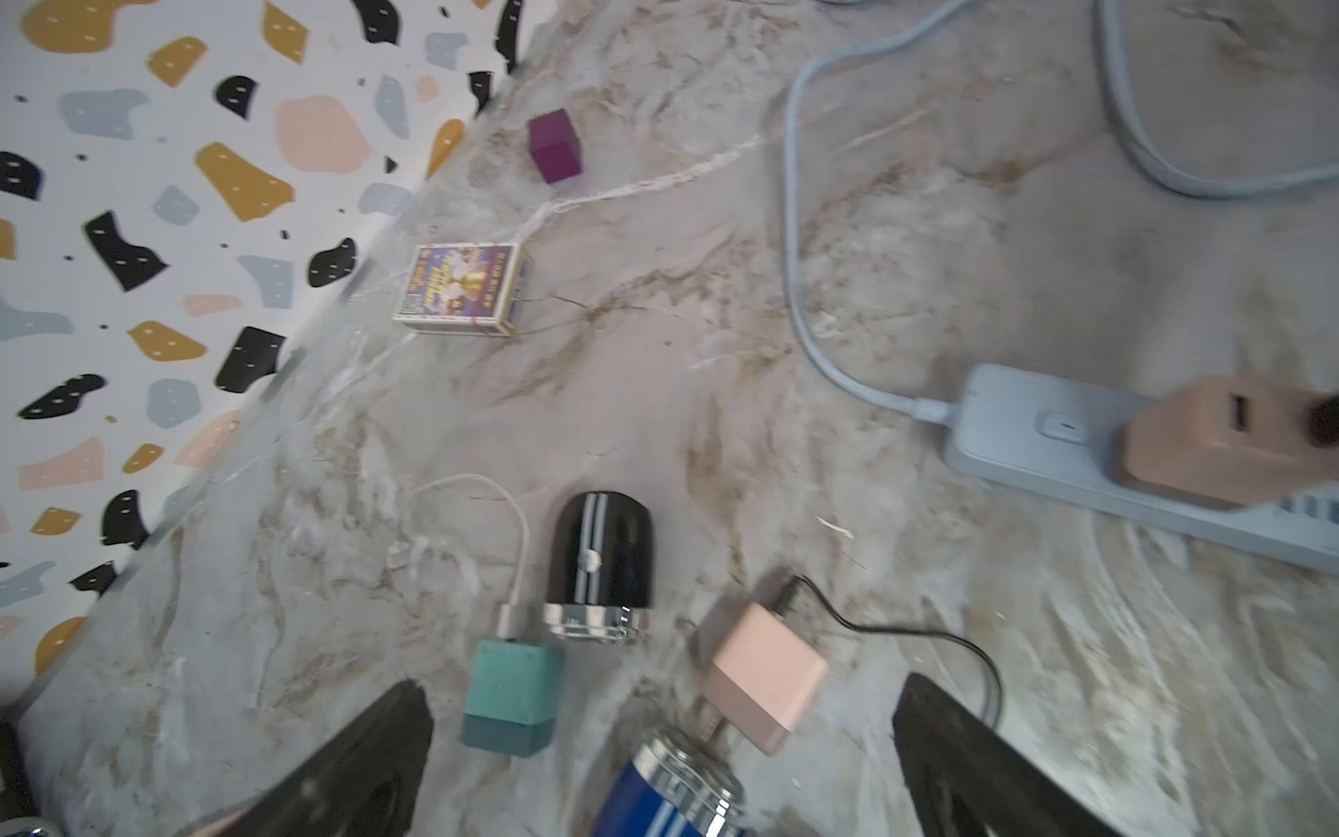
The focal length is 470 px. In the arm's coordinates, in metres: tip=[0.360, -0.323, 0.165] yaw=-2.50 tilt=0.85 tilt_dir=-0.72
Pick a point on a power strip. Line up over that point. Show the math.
Power strip: at (1034, 434)
Spot straight below the gripper: (729, 658)
Error right in the image ≈ 0.137 m
Error up in the image ≈ 0.085 m
Image right, in the arm's axes = (cos(yaw), sin(yaw)) = (cos(-2.50), sin(-2.50)) = (-0.801, -0.598)
Image up, in the arm's axes = (-sin(yaw), cos(yaw)) = (0.598, -0.801)
Move = error right × image right + error up × image up = 0.137 × (-0.801, -0.598) + 0.085 × (0.598, -0.801) = (-0.059, -0.150) m
Target = tip + move = (0.360, -0.323) + (-0.059, -0.150) = (0.301, -0.473) m
Distance to move = √((-0.059)² + (-0.150)²) = 0.161 m
Lined up before the move (within 0.02 m)? 0.161 ≥ 0.02, so no
